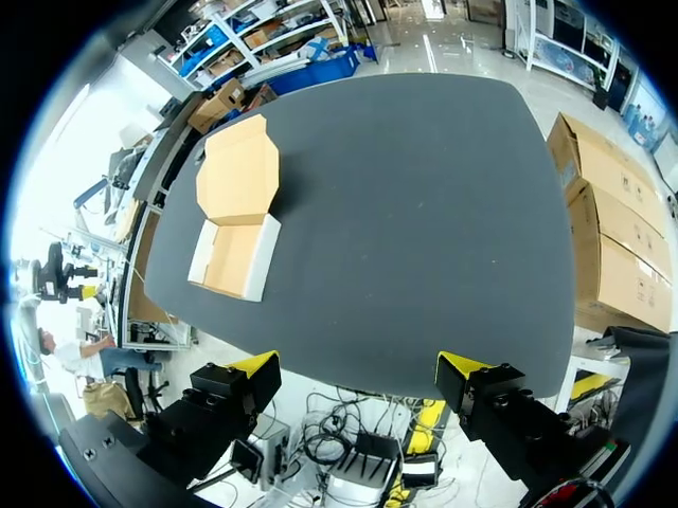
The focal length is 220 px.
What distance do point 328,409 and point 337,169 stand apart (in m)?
0.984

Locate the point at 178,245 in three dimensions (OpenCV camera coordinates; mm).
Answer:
(-522, -76, 505)

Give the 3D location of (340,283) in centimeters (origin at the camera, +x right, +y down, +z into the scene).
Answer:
(-2.0, 1.8, 31.8)

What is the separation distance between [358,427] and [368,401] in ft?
0.461

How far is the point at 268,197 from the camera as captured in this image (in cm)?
33.0

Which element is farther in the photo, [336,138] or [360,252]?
[336,138]

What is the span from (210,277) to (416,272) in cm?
41.5

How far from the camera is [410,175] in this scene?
32.4cm

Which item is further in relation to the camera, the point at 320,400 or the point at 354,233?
the point at 320,400

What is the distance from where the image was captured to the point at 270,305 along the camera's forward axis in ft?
1.139

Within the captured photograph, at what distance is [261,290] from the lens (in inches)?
13.75

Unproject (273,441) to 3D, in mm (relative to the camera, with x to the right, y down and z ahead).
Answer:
(-391, 827, 788)

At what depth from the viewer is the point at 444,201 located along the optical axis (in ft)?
0.976

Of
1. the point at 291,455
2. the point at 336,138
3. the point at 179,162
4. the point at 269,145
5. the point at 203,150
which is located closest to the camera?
the point at 269,145

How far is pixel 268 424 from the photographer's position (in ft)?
2.880

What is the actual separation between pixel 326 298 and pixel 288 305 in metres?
0.067

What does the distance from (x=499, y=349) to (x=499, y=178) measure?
0.840 feet

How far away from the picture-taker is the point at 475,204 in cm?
28.2

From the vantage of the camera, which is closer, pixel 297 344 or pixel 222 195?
pixel 297 344

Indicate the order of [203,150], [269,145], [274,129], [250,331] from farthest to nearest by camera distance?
[203,150]
[274,129]
[250,331]
[269,145]

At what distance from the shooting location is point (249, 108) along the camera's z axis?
4.773 ft

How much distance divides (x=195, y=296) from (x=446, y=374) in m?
0.532

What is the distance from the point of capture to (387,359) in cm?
27.3
